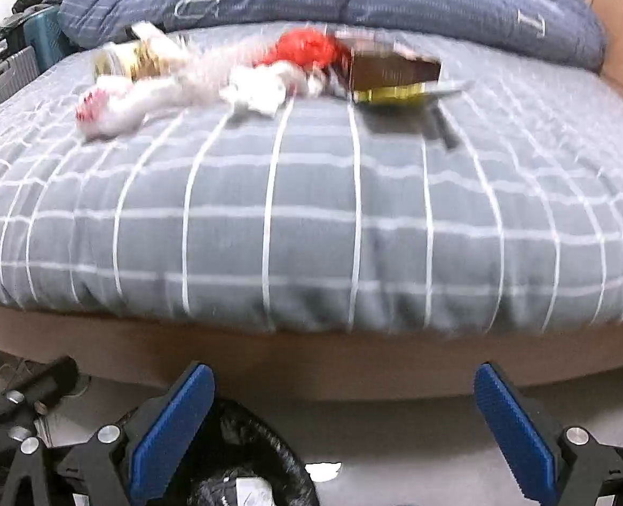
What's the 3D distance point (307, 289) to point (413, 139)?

5.1 inches

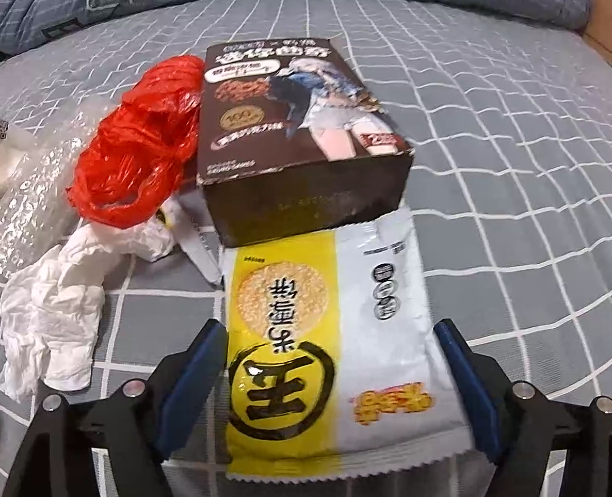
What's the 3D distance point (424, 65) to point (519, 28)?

24.1 inches

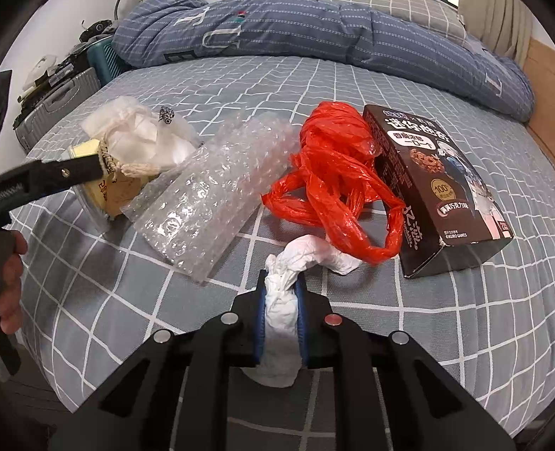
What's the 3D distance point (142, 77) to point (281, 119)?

29.7 inches

